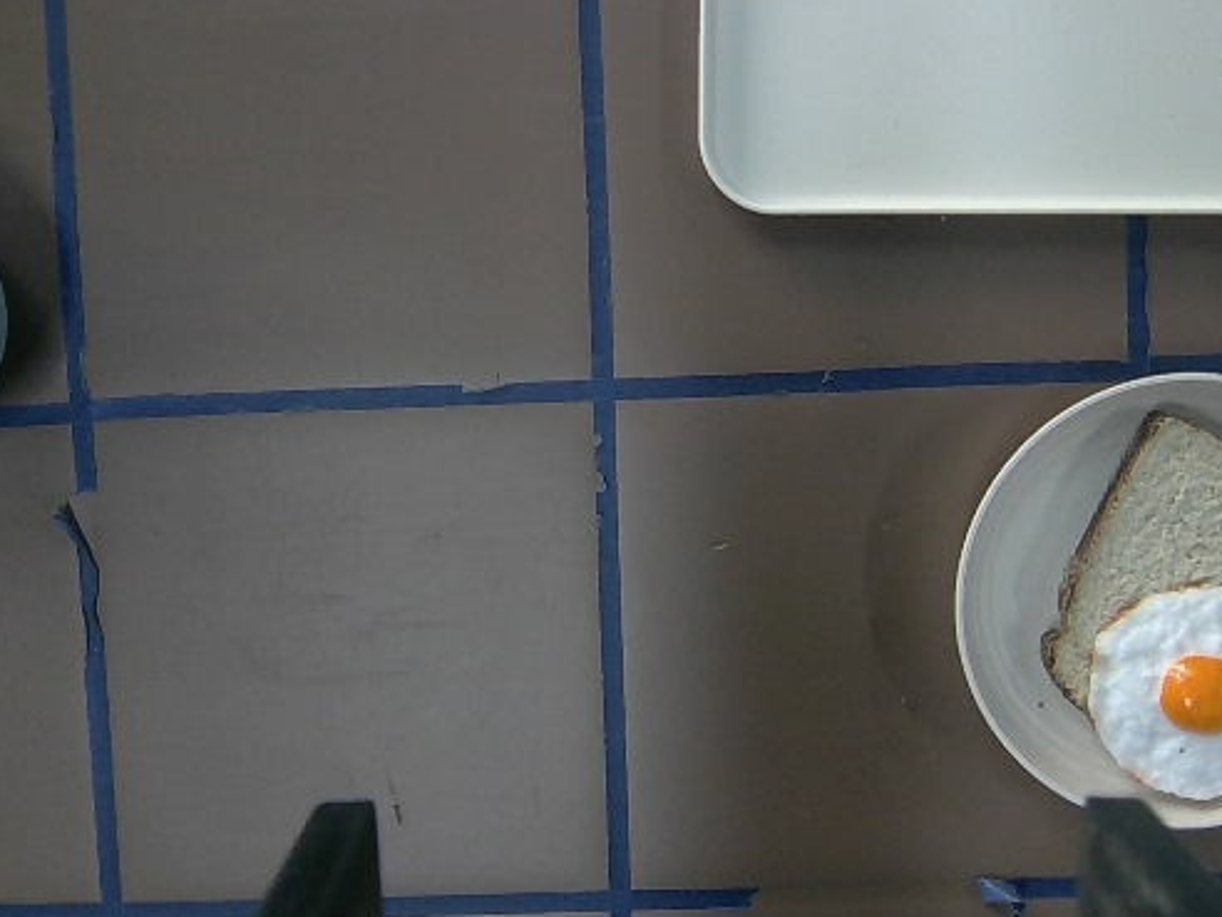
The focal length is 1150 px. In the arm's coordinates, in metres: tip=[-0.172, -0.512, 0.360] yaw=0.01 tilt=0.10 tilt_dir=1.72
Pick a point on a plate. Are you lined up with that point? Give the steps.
Plate: at (1029, 523)
Spot straight below the gripper: (676, 531)
Error right in the image ≈ 0.157 m
Error up in the image ≈ 0.002 m
Image right, in the arm's axes = (cos(yaw), sin(yaw)) = (cos(0.01), sin(0.01)) = (1.000, 0.010)
Image up, in the arm's axes = (-sin(yaw), cos(yaw)) = (-0.010, 1.000)
Move = error right · image right + error up · image up = 0.157 · (1.000, 0.010) + 0.002 · (-0.010, 1.000) = (0.157, 0.004) m
Target = tip + move = (-0.172, -0.512) + (0.157, 0.004) = (-0.015, -0.508) m
Length of the move = √(0.157² + 0.004²) = 0.157 m
Lined up (within 0.02 m)? 0.157 ≥ 0.02, so no
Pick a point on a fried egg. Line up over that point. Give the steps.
Fried egg: at (1195, 667)
Spot straight below the gripper: (676, 531)
Error right in the image ≈ 0.217 m
Error up in the image ≈ -0.057 m
Image right, in the arm's axes = (cos(yaw), sin(yaw)) = (cos(0.01), sin(0.01)) = (1.000, 0.010)
Image up, in the arm's axes = (-sin(yaw), cos(yaw)) = (-0.010, 1.000)
Move = error right · image right + error up · image up = 0.217 · (1.000, 0.010) + (-0.057) · (-0.010, 1.000) = (0.218, -0.055) m
Target = tip + move = (-0.172, -0.512) + (0.218, -0.055) = (0.046, -0.567) m
Length of the move = √(0.218² + (-0.055)²) = 0.225 m
Lined up before the move (within 0.02 m)? 0.225 ≥ 0.02, so no
